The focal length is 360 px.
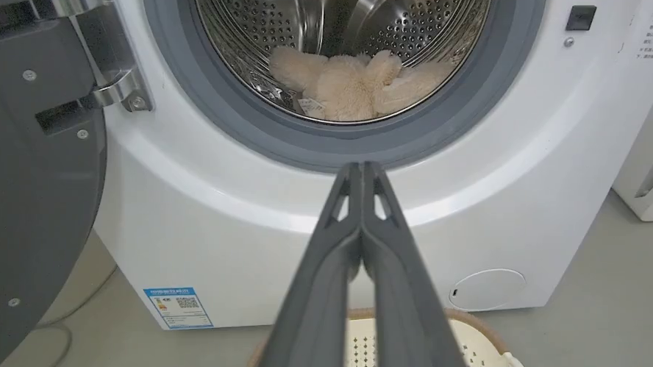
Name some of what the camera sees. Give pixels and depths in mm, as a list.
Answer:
- plush toy [354, 87]: 474 mm

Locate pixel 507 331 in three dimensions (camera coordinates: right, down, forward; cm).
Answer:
(28.9, 23.9, 56.3)

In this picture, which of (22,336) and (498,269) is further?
(498,269)

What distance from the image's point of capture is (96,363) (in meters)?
0.608

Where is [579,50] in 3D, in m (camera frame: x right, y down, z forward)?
(0.237, -0.124, 0.299)

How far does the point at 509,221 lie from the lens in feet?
1.390

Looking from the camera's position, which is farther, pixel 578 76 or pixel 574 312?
pixel 574 312

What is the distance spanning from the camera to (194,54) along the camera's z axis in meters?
0.330

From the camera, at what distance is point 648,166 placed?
0.636m

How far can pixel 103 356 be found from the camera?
615 millimetres

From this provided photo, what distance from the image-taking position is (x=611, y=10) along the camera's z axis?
0.889 feet

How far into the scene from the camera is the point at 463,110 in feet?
1.138

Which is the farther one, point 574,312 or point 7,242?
point 574,312

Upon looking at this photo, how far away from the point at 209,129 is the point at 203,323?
34.4 cm

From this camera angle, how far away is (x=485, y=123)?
35.9 centimetres

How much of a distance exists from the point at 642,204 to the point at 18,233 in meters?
0.965

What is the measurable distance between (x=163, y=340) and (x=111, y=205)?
1.001 ft

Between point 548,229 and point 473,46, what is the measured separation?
0.254m
